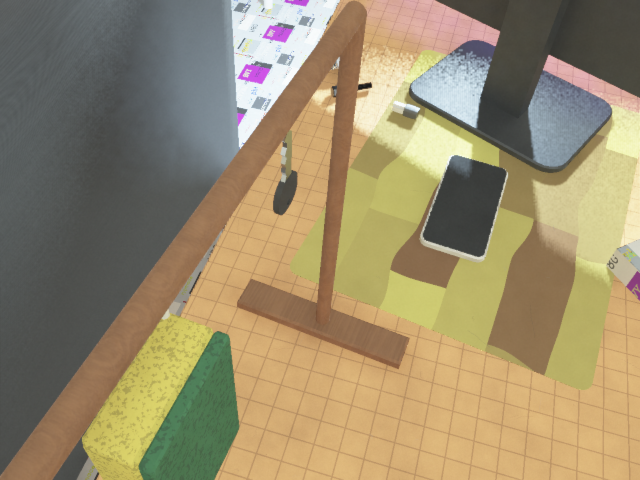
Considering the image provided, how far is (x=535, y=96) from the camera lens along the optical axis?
32.52 inches

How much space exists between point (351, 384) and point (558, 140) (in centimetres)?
41.1

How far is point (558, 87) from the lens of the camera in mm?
841

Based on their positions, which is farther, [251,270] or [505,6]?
[505,6]

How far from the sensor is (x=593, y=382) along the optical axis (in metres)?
0.583

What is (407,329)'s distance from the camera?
60.7 centimetres

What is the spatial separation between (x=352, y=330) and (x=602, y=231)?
0.309 m

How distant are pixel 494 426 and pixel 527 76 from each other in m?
0.413

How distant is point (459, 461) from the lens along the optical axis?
1.739 feet

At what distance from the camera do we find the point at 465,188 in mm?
717

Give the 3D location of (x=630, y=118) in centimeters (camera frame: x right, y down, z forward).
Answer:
(39.4, -15.4, 82.4)

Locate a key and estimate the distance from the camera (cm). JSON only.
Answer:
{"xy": [287, 178], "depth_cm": 32.9}

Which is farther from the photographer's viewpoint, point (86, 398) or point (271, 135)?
point (271, 135)

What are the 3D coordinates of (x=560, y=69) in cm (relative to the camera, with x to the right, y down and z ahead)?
(32.7, -23.2, 88.4)

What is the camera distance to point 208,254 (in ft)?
4.783

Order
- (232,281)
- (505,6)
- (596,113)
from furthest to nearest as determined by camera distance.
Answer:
(596,113) → (505,6) → (232,281)

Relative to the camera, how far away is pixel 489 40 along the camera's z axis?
91.9 centimetres

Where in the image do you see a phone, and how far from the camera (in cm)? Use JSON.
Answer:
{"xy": [465, 208], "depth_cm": 69.8}

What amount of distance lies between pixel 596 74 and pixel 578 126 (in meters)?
0.083
